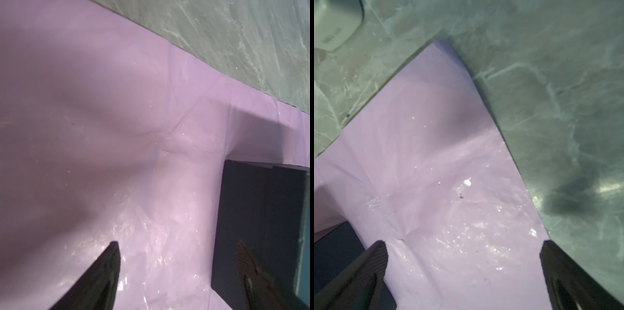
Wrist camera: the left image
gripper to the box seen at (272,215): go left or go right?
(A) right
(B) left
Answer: (A) right
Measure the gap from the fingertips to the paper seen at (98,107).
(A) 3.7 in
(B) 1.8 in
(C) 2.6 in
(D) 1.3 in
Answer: (A) 3.7 in
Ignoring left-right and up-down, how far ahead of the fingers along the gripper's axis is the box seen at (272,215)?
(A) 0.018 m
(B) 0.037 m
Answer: (B) 0.037 m
